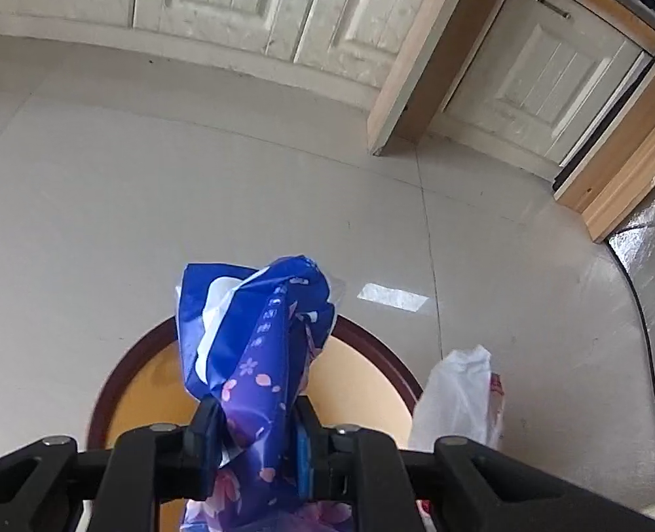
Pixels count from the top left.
### Calculate the distance from the spot at pixel (447,204) to the spot at pixel (574,109). Measure in centimeters.
The segment joining the spot at pixel (447,204) and the spot at pixel (574,109) has a length of 40.9cm.

### Calculate the distance from the spot at pixel (490,468) to the spot at pixel (395,58). Measure in centimeters.
The segment joining the spot at pixel (490,468) and the spot at pixel (395,58) has a length of 96.9cm.

### Calculate the distance from the spot at pixel (89,385) to the spot at pixel (455,493). Measure in centimeters.
The segment joining the spot at pixel (89,385) and the spot at pixel (455,493) has a length of 53.2cm.

### Depth order question: does the spot at pixel (395,58) come after the spot at pixel (490,468) going away from the camera? Return a boolean.
True

### How much extra depth does the spot at pixel (89,385) have over the spot at pixel (223,524)? Measure in centimeters.
The range offset of the spot at pixel (89,385) beyond the spot at pixel (223,524) is 38.7cm.

### Quick one: the spot at pixel (455,493) nearer the lens than the spot at pixel (447,204)? Return a boolean.
True

### From this vantage point, how far off is the spot at pixel (574,109)? Measure in centimeters.
The depth of the spot at pixel (574,109) is 97.4cm.

